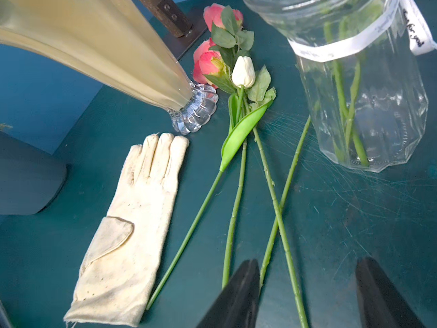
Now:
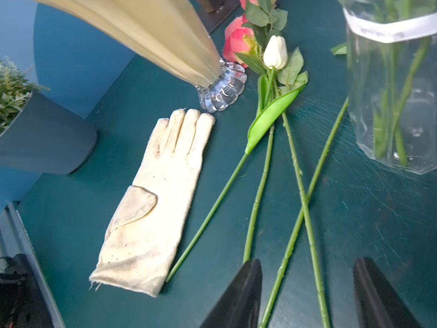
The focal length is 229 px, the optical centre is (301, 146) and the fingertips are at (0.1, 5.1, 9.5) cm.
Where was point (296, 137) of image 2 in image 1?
[268, 150]
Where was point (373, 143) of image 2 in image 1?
[335, 148]
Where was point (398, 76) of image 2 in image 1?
[345, 88]
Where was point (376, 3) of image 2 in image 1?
[308, 31]
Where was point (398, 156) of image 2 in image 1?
[359, 158]
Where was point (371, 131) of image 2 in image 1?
[332, 137]
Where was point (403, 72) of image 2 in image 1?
[348, 84]
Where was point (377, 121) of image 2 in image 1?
[335, 128]
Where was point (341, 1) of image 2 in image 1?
[282, 31]
